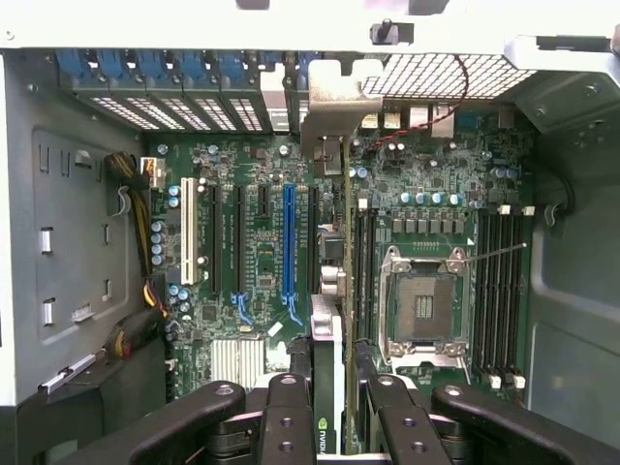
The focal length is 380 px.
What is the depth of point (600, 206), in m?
0.254
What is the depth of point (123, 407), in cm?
23.5
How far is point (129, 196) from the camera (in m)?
0.286
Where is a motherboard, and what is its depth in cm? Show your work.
Position in the image: (246, 227)
Edge pixels: (151, 257), (526, 249)
Size in pixels = sqrt((526 - 151)^2 + (257 - 249)^2) = 375 px
True size: about 31.3 cm
Distance from the camera = focal length * true size / size in pixels = 380 * 31.3 / 375 = 31.7 cm
